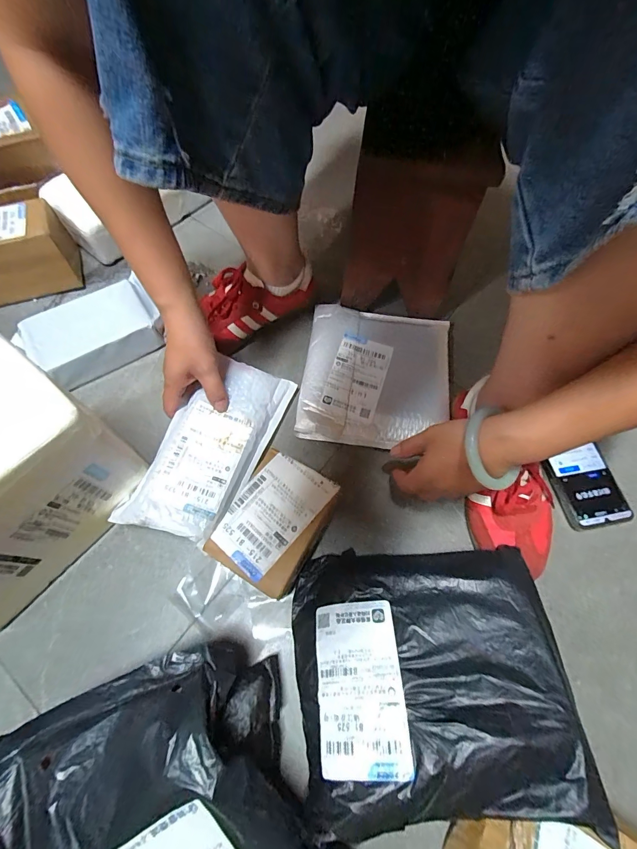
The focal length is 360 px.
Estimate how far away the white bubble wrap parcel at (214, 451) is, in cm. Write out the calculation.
Edges: (260, 369), (157, 530)
Physical size ~ 23.7 cm
Size in pixels = sqrt((260 - 157)**2 + (530 - 369)**2) = 191 px
Depth = focal length * physical size / size in pixels = 360 * 23.7 / 191 = 44.7 cm
